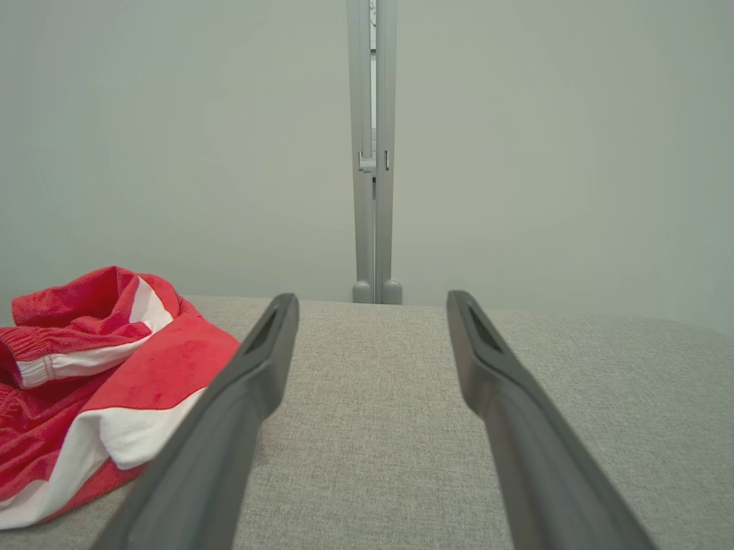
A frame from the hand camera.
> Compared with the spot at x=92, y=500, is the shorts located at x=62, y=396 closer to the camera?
no
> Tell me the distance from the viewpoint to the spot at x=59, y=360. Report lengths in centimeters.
23.6 centimeters
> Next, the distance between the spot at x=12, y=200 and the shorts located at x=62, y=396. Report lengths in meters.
0.696 meters
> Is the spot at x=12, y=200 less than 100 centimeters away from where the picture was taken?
yes
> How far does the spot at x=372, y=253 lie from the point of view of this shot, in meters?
0.679 meters
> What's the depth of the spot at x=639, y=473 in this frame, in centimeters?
23.1 centimeters
